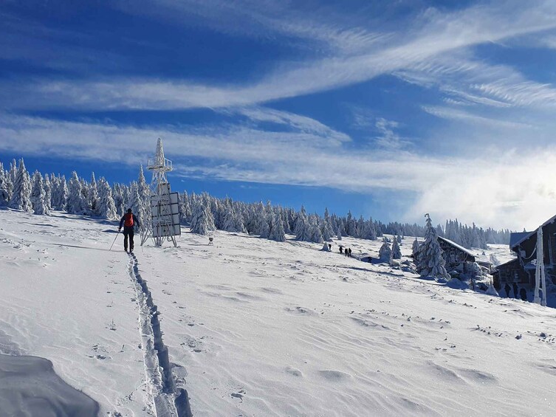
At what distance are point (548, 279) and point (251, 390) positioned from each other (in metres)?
44.1

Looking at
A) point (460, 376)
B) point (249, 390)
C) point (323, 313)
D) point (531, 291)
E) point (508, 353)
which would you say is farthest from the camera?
point (531, 291)

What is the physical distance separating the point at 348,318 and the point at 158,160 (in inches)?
764

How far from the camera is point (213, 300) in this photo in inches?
413

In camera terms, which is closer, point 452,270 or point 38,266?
point 38,266

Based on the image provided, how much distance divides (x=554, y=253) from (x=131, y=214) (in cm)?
4021

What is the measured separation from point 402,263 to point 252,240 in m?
23.6

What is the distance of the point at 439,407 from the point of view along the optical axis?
5.69m

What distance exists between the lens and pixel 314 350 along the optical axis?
743cm

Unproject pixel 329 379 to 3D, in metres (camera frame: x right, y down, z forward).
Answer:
(0.77, 2.60, 6.13)

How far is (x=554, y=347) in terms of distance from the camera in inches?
380

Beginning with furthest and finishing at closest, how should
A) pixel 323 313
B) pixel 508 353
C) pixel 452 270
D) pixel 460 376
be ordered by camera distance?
pixel 452 270, pixel 323 313, pixel 508 353, pixel 460 376

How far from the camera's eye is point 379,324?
33.1ft

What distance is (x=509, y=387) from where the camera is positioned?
6.69 meters

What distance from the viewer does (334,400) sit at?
17.9ft

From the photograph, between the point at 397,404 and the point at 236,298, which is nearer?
the point at 397,404

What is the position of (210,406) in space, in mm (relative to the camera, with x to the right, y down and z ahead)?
(-805, 2354, 4738)

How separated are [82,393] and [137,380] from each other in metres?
0.70

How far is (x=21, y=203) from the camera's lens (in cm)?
6639

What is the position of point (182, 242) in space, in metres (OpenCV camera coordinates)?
(-8.40, 3.00, 34.87)

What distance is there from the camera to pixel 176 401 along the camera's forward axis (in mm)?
4791

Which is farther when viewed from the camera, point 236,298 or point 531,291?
point 531,291

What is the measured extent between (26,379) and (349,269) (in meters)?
29.3
